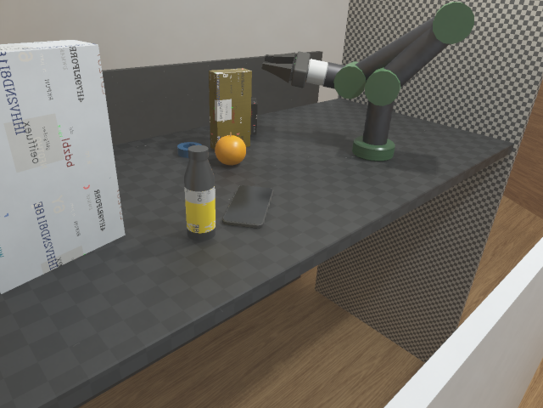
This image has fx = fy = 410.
[request] How long would a straight line from the box at <230, 104> to the bottle at <199, 195> be?
a. 28.9cm
b. 61.1cm
c. 42.1cm
[reply] c
[request] How far is the bottle at <199, 195> from me, looking through this camera?
a. 33.3cm
b. 62.3cm
[reply] b
[request] Any idea how far pixel <467, 153> is from pixel <115, 74>?
a. 95.8cm
b. 44.4cm
[reply] a
[request] How far is the box at <230, 104> from where the picture was taken?
a. 17.2cm
b. 30.7cm
c. 54.8cm
d. 97.9cm
[reply] d
[request] Depth of pixel <467, 153> from the viewer?
a. 66.6cm
b. 109.2cm
[reply] b
[request] Pixel <474, 264> and pixel <521, 2>: distance?
a. 337.6cm
b. 163.9cm
c. 38.6cm
d. 79.5cm
[reply] d
